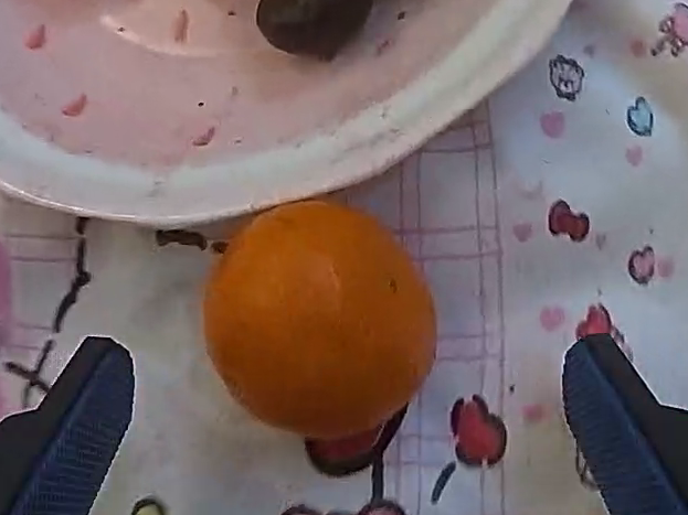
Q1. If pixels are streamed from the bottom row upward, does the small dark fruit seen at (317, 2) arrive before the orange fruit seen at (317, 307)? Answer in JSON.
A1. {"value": "no"}

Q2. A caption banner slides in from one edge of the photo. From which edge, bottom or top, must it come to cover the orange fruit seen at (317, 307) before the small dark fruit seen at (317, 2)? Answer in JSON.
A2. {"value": "bottom"}

